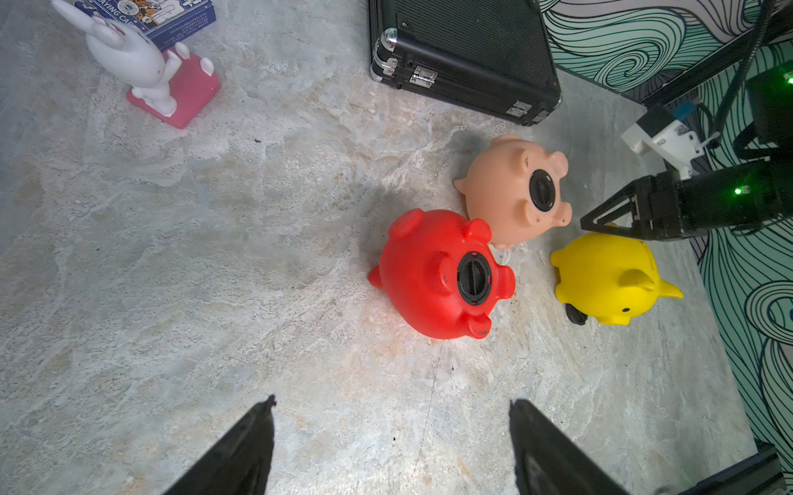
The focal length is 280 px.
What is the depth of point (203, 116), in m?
0.286
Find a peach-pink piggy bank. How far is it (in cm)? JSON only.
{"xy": [510, 184], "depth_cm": 29.3}
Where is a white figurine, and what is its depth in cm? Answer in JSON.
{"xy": [125, 52], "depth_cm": 19.7}
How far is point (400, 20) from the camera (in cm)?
32.8
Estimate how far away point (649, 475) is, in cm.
38.4
